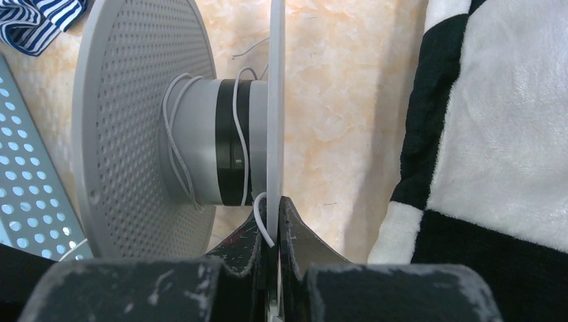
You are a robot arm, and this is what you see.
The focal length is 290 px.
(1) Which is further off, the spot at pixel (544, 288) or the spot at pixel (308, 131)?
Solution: The spot at pixel (308, 131) lies farther out.
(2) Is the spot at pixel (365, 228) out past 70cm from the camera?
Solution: Nope.
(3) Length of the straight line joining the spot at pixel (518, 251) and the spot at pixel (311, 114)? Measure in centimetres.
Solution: Just about 19.6cm.
